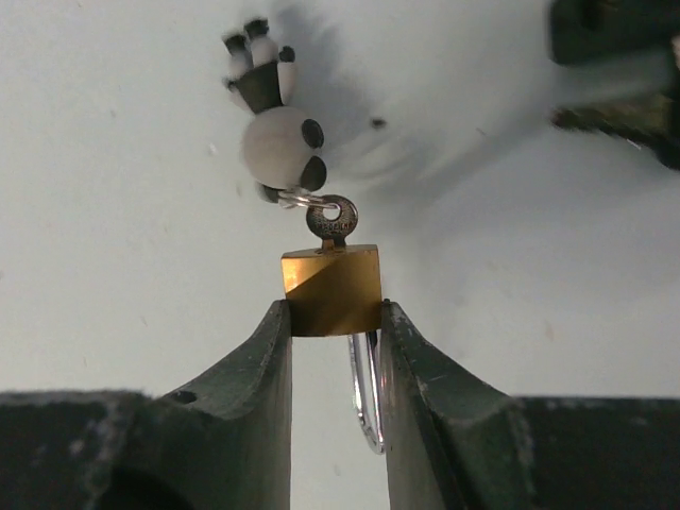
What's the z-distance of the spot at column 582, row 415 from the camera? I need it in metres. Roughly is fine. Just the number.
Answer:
0.03
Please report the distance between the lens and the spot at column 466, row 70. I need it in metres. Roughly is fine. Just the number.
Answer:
0.16
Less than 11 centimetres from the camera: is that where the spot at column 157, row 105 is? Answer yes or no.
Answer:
No.
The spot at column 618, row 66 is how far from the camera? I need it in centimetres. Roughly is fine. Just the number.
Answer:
16
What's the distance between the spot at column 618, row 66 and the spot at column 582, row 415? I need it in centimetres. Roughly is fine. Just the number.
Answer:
17
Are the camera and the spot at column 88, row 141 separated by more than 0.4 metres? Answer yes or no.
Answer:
No.
